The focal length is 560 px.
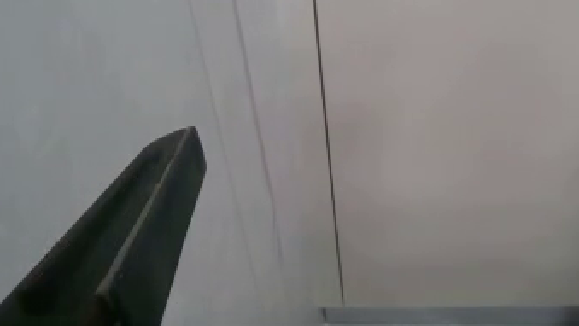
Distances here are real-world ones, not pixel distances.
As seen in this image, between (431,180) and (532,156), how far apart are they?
0.382ft

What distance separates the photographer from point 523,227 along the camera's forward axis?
26.19 inches

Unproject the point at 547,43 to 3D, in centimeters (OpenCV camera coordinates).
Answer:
(24.9, -11.6, 50.9)

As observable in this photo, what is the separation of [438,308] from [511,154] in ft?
0.962

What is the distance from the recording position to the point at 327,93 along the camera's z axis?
56.4cm

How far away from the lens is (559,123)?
565 mm

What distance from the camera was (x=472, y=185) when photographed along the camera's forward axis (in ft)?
2.055

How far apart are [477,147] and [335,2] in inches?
8.93

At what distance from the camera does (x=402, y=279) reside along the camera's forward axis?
0.741 meters

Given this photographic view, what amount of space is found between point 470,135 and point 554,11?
15.5 cm

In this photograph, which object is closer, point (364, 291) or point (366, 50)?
point (366, 50)

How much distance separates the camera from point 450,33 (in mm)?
511

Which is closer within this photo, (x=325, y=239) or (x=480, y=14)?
(x=480, y=14)

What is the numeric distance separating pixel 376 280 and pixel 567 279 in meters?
0.266

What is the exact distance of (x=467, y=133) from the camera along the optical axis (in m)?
0.582

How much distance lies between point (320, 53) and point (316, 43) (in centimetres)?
1.2

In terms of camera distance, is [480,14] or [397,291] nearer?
[480,14]

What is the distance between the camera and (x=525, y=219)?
2.154 feet

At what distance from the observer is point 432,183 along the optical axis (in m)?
0.629

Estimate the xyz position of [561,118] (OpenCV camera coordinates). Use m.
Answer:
(0.290, -0.047, 0.560)

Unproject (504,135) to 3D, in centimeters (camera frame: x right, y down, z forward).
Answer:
(23.4, -3.0, 58.0)
